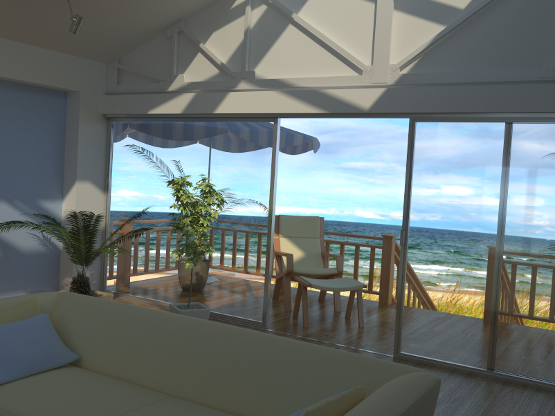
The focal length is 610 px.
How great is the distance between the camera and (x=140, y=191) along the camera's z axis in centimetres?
657

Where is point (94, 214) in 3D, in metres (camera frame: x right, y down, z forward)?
(-1.83, 0.07, 6.13)

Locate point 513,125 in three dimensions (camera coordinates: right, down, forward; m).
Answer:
(1.75, -0.61, 4.56)

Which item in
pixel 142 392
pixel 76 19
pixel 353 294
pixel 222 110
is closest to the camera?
pixel 142 392

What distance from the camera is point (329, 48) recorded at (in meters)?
5.37

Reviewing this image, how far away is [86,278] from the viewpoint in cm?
563

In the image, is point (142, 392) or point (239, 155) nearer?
point (142, 392)

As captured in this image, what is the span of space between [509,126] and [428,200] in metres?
0.82

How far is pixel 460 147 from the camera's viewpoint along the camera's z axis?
4.76 meters

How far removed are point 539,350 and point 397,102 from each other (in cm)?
216

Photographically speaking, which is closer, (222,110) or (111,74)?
(222,110)

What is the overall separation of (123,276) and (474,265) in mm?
3780

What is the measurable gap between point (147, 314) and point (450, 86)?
2897mm

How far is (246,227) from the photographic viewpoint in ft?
19.3

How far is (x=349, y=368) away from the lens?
2.67 metres

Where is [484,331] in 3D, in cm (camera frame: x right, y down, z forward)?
(157, 94, 469)

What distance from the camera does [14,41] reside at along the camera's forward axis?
571cm

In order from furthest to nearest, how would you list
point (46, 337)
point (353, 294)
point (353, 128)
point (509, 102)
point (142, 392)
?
point (353, 128)
point (353, 294)
point (509, 102)
point (46, 337)
point (142, 392)

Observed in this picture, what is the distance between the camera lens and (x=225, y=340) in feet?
9.84

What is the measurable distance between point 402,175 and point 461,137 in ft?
22.7

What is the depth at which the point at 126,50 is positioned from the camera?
6495 millimetres

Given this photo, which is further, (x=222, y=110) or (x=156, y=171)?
(x=156, y=171)

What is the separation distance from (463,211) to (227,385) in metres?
2.65
